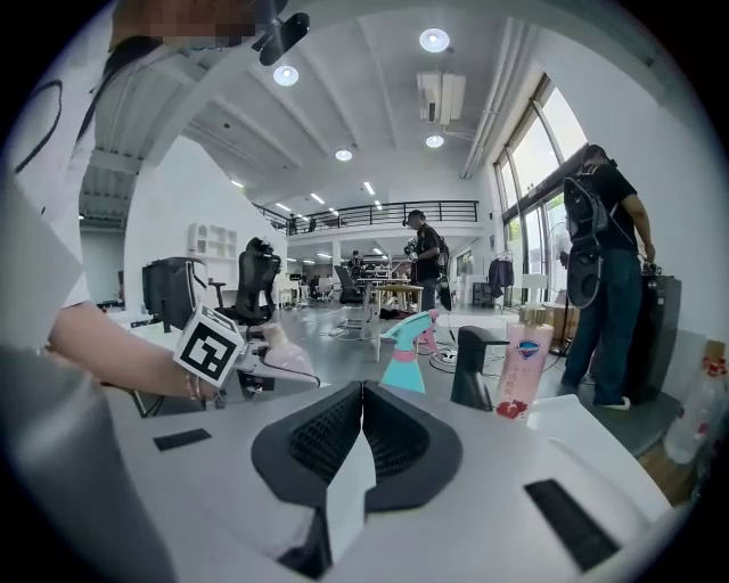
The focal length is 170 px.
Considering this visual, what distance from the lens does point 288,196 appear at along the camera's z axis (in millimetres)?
5996

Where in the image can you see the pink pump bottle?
(523, 368)

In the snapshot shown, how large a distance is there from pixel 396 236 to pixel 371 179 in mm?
2366

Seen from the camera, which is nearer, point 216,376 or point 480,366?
point 216,376

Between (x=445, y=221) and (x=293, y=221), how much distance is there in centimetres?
581.1

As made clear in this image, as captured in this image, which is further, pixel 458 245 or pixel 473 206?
pixel 458 245

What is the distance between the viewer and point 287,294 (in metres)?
4.918

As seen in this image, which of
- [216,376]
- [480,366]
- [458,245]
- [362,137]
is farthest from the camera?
[458,245]

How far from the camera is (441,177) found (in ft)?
17.233

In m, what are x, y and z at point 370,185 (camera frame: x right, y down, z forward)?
(0.213, -4.040, 5.709)

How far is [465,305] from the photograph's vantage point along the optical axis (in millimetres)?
4969

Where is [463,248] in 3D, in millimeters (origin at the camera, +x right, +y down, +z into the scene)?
(4121, -1915, 6524)

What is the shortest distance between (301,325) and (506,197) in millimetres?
6439

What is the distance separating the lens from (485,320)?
3.042 metres

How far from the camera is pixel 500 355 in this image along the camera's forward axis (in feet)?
4.868

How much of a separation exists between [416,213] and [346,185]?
17.279 ft

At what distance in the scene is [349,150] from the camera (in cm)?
436.9

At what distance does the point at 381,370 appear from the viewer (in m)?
1.405
